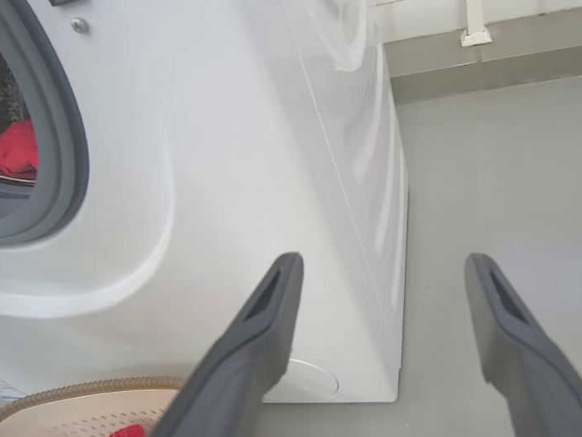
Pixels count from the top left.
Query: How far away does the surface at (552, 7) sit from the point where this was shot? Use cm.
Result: Approx. 81.0 cm.
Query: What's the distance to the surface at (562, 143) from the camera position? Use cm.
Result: Approx. 61.9 cm.
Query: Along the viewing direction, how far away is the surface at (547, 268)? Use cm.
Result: Approx. 46.8 cm.
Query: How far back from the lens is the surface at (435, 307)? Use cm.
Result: Approx. 49.1 cm.
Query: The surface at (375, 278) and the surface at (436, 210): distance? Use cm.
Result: Approx. 29.9 cm.
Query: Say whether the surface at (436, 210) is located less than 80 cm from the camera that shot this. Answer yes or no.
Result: Yes.
